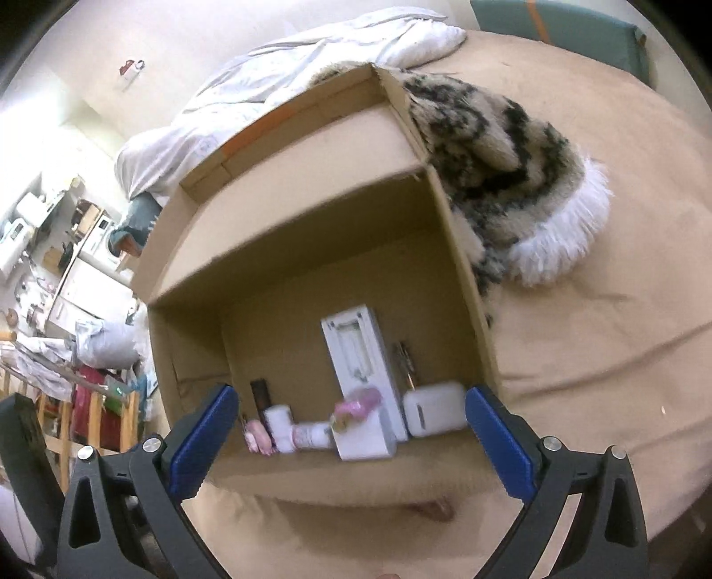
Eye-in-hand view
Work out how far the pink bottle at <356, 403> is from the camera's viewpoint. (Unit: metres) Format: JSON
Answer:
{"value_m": 0.188}
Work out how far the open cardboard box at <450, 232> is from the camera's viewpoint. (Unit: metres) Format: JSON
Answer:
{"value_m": 0.130}
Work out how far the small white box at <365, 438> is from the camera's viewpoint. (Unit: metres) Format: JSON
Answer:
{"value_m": 0.195}
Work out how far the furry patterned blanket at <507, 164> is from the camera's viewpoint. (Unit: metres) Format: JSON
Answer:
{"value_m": 0.202}
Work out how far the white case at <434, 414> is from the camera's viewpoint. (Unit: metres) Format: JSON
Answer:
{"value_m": 0.205}
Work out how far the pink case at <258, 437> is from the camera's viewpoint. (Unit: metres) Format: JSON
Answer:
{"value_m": 0.256}
